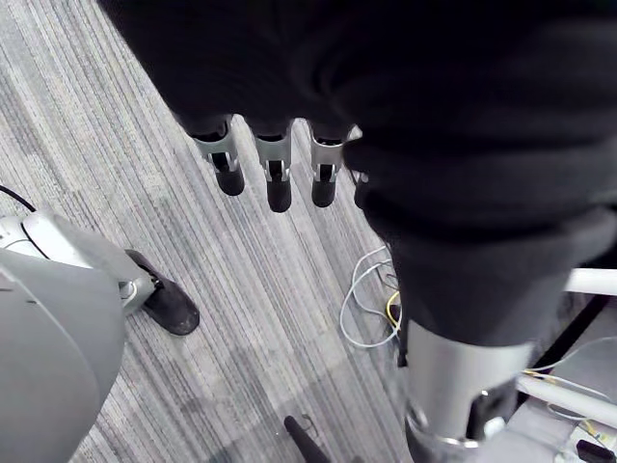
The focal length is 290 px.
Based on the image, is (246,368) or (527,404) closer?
(246,368)

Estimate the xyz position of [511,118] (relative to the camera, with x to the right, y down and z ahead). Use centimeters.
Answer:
(2.7, -1.7, 3.9)

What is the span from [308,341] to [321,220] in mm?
269

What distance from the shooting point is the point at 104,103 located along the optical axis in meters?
0.488

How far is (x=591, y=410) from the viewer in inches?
26.63

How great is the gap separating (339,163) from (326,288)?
1.714ft

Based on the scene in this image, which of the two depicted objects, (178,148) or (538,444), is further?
(538,444)

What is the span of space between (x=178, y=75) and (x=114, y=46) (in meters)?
0.611

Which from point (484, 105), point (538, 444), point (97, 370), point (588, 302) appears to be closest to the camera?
point (484, 105)

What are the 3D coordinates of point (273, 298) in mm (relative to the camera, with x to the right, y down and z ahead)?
(-86, 119, 600)

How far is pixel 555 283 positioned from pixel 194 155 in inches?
23.18

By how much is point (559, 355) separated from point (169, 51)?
4.201 feet

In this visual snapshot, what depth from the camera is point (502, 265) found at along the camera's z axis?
42 millimetres

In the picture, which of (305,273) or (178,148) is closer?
(178,148)

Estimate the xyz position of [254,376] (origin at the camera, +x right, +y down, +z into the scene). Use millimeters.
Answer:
(-122, 272, 582)

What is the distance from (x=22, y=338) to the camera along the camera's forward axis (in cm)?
9.8

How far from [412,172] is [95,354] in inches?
6.59

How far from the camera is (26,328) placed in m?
0.102

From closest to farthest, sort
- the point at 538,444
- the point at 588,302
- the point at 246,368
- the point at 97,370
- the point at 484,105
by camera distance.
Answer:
the point at 484,105 < the point at 97,370 < the point at 246,368 < the point at 538,444 < the point at 588,302

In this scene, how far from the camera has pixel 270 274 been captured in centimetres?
59.8

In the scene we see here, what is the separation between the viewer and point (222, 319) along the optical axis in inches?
21.97

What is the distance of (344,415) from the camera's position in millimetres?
664

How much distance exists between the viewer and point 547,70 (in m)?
0.036
